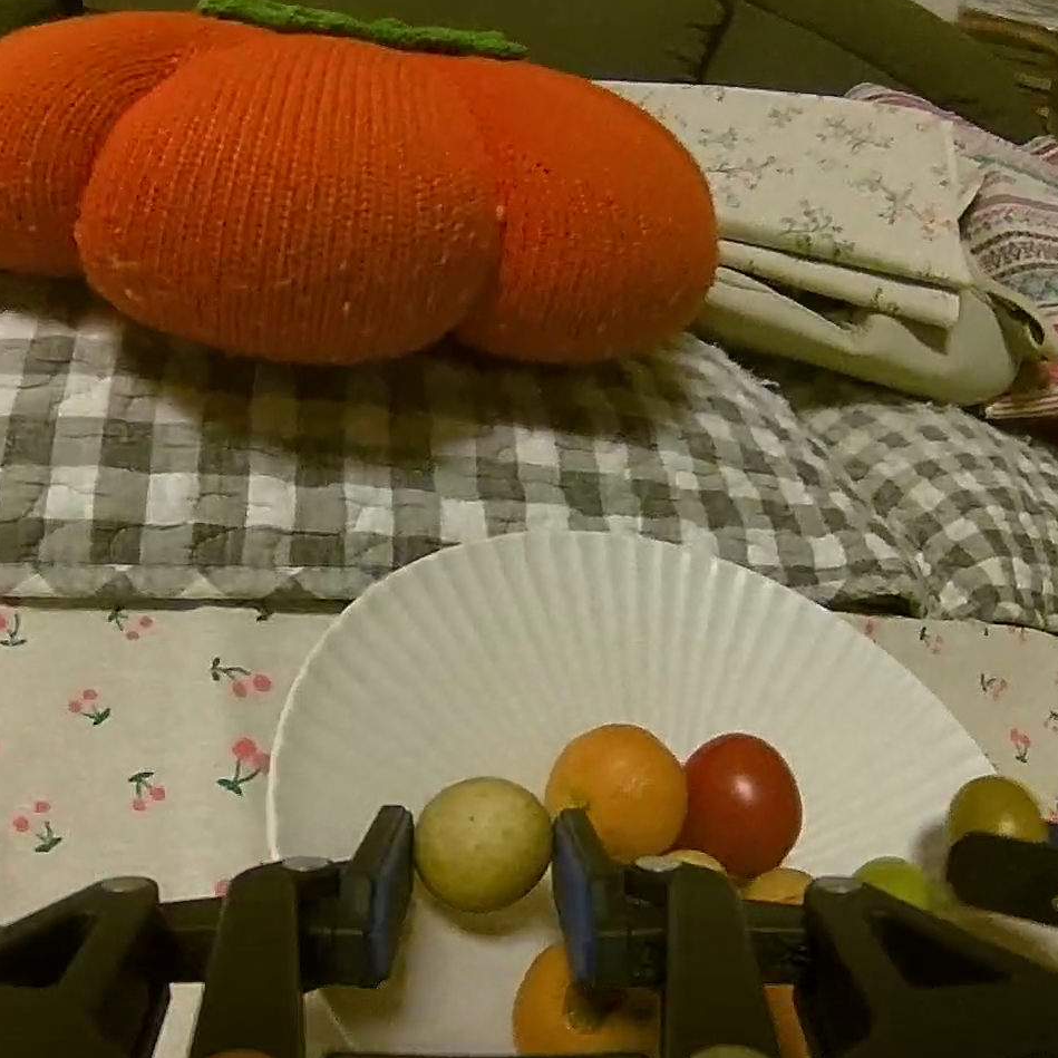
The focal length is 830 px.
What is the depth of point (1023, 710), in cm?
31.3
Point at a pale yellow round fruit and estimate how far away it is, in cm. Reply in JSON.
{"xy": [485, 831], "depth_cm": 14.4}
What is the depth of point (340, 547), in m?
0.250
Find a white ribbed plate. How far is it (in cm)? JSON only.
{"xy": [485, 654], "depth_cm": 22.5}
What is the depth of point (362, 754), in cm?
18.4
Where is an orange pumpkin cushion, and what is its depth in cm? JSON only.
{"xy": [262, 192], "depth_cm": 19.9}
